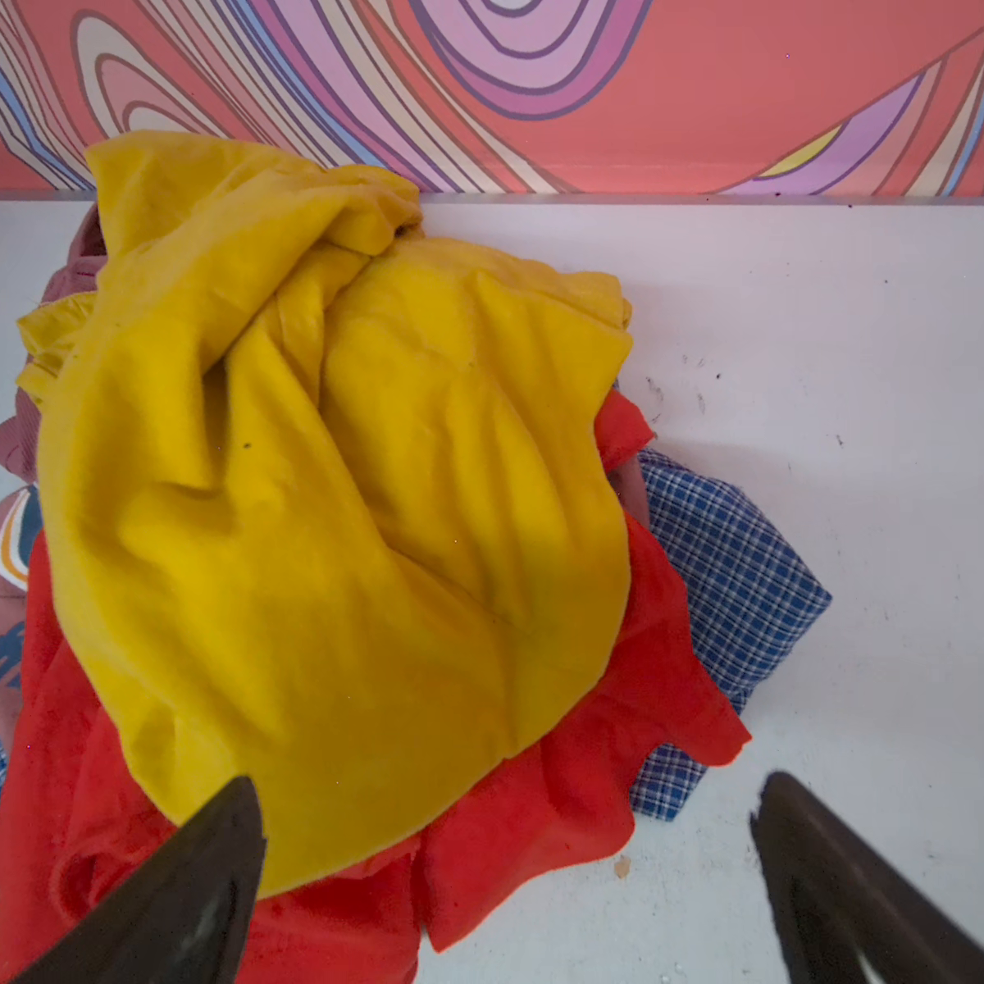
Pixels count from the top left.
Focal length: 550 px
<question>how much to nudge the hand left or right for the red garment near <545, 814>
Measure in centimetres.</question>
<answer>right by 1.7</answer>
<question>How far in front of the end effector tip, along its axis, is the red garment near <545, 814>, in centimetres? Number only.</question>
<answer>6.0</answer>
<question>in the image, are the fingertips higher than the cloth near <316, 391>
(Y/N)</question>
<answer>N</answer>
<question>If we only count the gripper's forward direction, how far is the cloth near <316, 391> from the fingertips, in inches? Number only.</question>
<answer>3.7</answer>
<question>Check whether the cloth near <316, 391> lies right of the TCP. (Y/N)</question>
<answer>N</answer>
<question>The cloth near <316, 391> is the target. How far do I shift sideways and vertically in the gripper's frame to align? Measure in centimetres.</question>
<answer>left by 5.2 and up by 3.9</answer>
